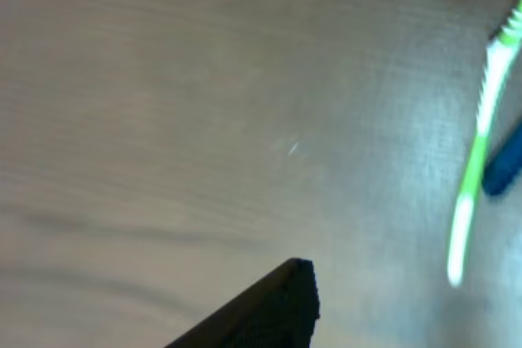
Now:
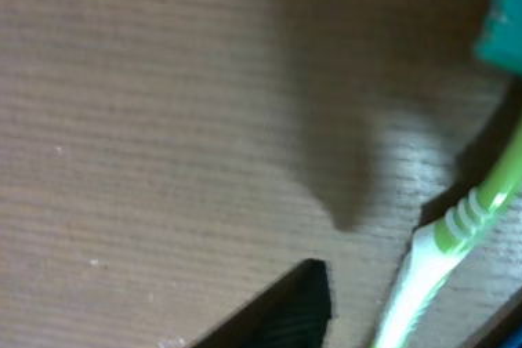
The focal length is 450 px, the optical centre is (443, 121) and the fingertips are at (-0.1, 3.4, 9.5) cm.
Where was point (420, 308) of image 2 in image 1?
[499, 85]
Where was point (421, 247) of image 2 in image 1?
[493, 49]
